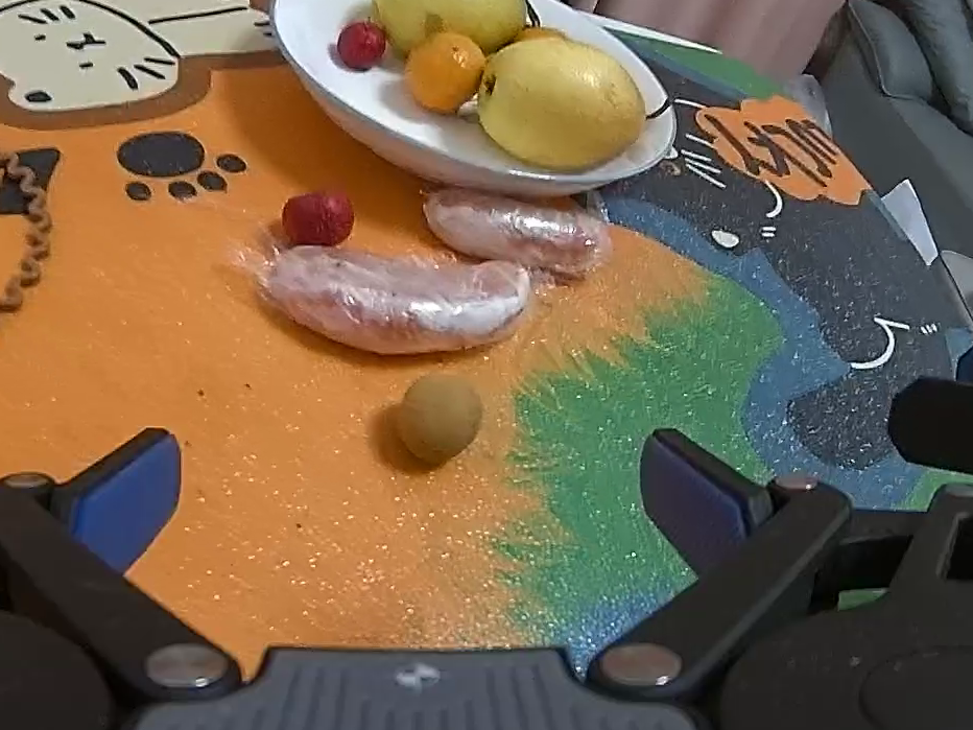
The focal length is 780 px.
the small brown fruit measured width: 29 mm
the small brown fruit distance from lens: 233 mm
